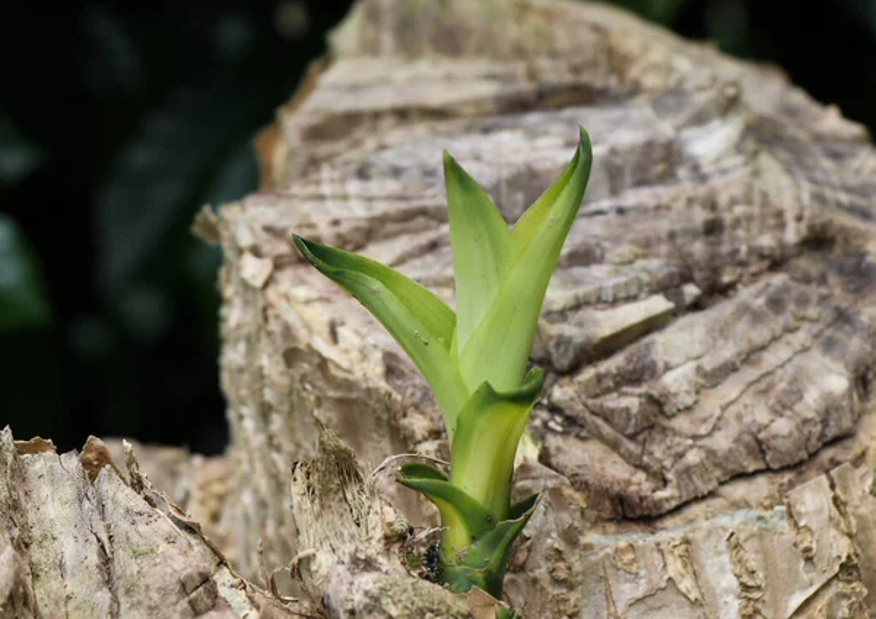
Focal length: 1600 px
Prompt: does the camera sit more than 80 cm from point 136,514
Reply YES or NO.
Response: NO

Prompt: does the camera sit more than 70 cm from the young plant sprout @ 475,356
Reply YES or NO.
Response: NO

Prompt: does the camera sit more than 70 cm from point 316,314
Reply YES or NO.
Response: NO

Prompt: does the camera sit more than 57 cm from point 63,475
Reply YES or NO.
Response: NO

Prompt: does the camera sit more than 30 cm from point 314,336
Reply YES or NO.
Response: YES

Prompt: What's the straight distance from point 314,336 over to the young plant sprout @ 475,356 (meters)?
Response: Just about 0.100 m.

